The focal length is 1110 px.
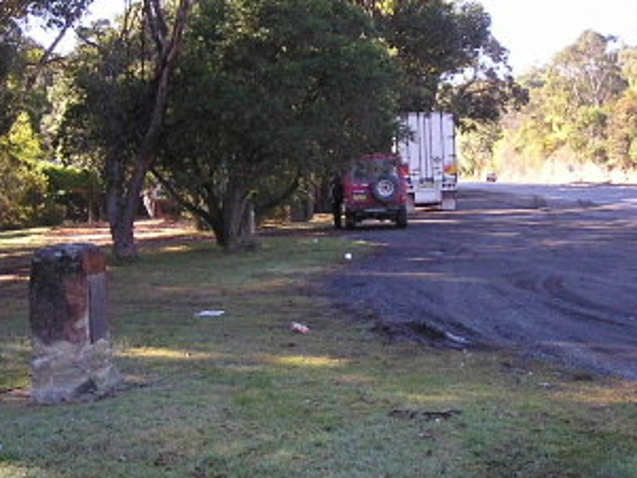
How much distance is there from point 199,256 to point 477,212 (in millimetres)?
19017

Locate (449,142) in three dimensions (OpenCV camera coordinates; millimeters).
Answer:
(4844, -3555, 40678)

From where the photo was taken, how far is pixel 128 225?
22.0 m

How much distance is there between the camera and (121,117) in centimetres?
2246

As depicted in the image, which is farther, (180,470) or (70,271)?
(70,271)

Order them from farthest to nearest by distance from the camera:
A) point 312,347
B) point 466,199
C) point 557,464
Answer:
point 466,199
point 312,347
point 557,464

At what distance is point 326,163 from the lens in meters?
23.7

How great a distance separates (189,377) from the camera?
8.90 m

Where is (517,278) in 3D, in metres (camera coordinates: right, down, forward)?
(2.92, 0.57, 16.16)

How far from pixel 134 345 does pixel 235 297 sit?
4.48m

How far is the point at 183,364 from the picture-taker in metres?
9.54

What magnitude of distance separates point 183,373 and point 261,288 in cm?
706

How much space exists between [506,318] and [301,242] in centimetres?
1472

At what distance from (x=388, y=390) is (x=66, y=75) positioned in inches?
645

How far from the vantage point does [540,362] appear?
9.32 meters

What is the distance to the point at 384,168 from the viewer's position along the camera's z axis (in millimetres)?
31303

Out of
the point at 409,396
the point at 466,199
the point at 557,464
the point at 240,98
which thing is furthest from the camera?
the point at 466,199

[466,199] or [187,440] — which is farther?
[466,199]

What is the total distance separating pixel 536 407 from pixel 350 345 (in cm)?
334

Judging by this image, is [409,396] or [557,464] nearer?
[557,464]

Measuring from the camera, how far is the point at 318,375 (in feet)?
29.3

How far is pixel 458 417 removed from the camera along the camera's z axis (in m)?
7.17

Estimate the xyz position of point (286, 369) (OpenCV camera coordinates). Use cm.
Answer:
(-26, 108, 926)
